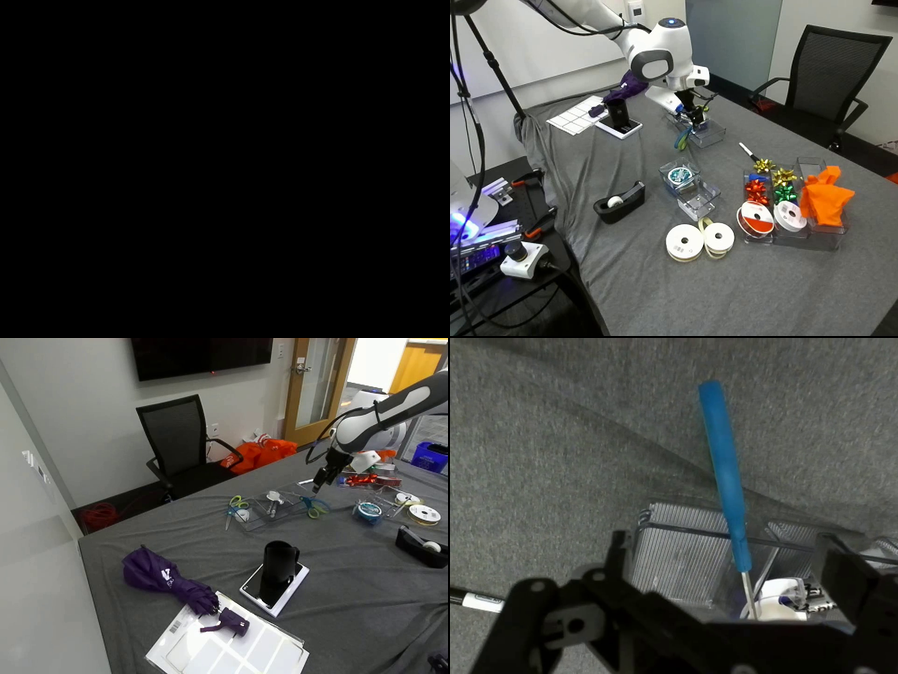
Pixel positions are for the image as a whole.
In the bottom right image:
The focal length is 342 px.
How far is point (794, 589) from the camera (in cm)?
28.9
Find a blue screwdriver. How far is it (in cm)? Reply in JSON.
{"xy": [726, 464], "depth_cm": 18.7}
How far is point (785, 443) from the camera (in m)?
0.27
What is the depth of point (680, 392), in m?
0.24
